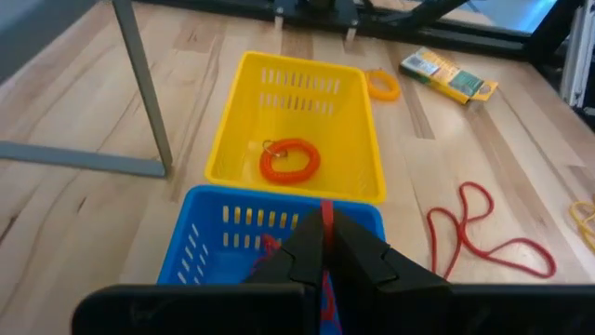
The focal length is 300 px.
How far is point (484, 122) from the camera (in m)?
0.359
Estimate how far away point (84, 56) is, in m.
0.325
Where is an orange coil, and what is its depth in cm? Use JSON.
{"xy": [292, 177], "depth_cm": 25.0}
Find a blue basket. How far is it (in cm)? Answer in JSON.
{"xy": [228, 215], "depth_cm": 18.4}
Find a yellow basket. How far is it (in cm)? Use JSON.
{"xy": [298, 98], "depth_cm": 29.8}
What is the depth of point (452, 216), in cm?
25.8
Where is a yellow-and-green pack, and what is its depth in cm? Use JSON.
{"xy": [426, 66], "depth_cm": 40.1}
